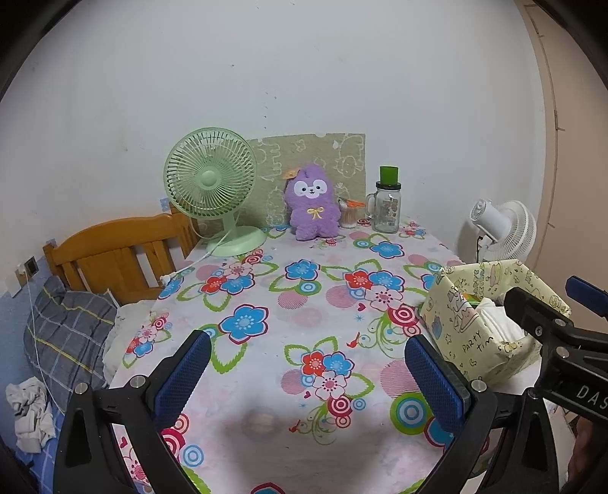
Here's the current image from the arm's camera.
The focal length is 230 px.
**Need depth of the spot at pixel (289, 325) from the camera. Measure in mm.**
360 mm

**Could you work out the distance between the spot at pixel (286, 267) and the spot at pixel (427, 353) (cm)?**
44.2 cm

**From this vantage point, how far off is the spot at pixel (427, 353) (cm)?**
8.8 cm

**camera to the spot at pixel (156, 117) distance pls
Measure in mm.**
520 mm

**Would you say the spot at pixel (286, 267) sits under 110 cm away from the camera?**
yes

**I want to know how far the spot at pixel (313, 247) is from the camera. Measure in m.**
0.589 m

